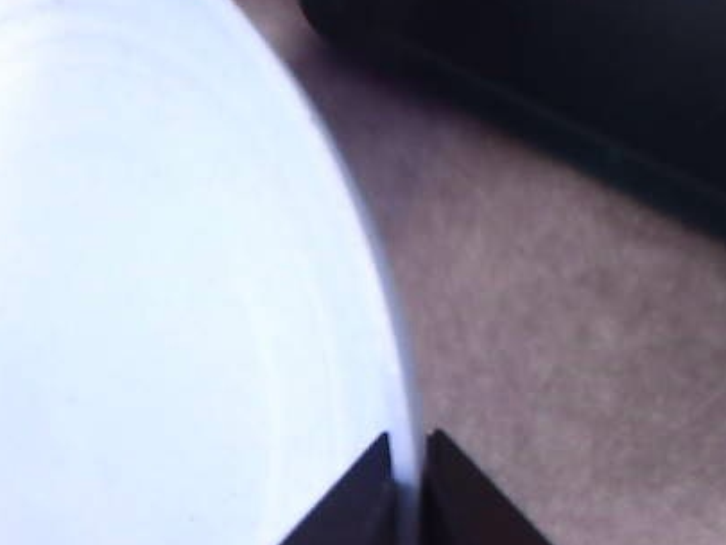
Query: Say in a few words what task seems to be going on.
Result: gripping a plate by its rim
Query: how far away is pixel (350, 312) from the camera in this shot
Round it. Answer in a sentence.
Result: Pixel (350, 312) sits about 13 centimeters away.
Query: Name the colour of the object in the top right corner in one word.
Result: black
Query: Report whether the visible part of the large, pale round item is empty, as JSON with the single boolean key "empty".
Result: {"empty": true}
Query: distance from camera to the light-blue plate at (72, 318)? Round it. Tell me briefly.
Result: Around 17 centimeters.
